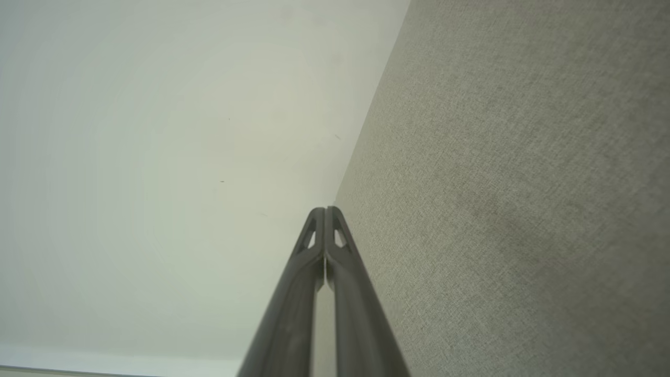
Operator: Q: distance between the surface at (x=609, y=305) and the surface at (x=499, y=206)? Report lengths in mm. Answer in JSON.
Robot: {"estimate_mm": 72}
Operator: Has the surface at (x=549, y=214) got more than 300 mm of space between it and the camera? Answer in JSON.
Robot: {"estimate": false}
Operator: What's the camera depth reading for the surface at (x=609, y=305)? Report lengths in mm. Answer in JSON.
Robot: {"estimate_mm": 101}
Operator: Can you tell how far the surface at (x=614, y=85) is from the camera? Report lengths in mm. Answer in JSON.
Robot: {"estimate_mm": 112}
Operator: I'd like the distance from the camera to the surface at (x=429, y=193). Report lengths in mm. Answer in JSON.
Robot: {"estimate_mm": 224}
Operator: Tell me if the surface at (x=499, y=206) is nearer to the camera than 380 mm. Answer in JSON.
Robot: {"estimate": true}
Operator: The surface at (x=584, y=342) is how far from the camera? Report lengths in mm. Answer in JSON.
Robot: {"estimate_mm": 106}
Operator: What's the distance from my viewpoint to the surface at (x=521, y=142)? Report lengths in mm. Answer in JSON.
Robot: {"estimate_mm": 152}
